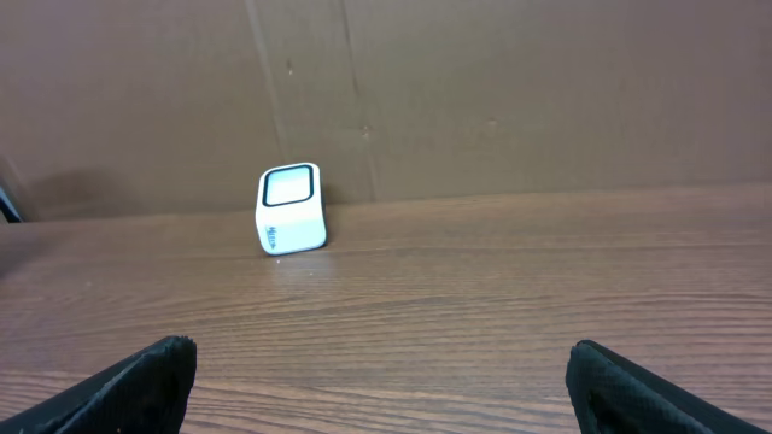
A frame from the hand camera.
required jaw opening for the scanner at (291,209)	89 millimeters
